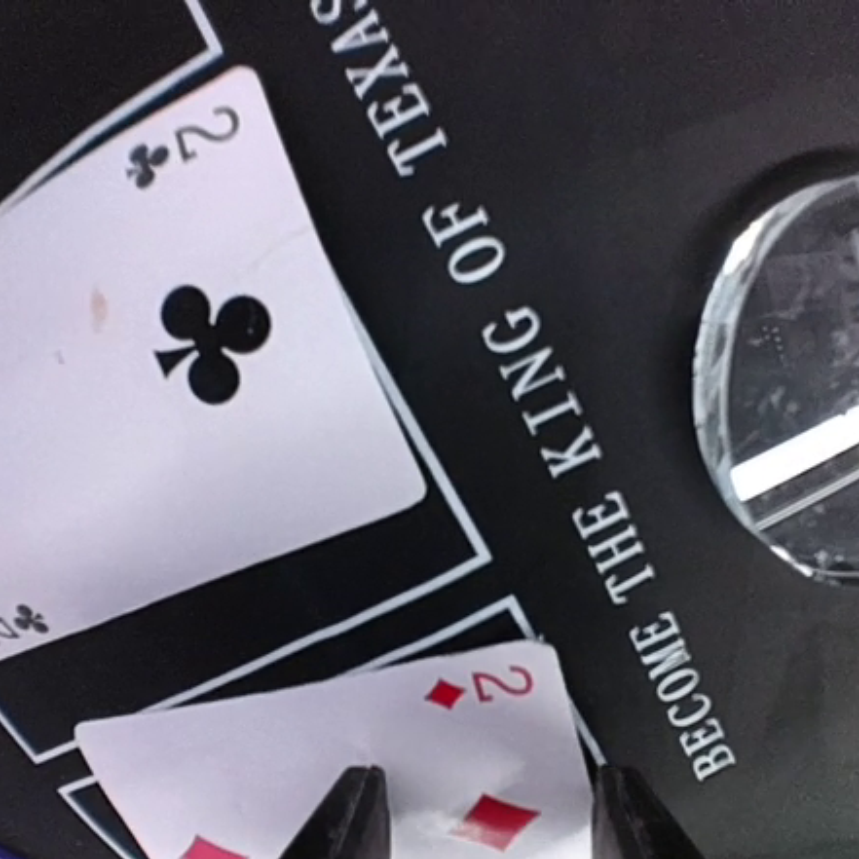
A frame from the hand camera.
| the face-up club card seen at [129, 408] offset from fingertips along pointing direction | 1 cm |
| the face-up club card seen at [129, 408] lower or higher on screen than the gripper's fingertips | higher |
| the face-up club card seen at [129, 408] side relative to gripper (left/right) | left |
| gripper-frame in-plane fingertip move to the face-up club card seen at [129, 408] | 5 cm left, then 6 cm up |
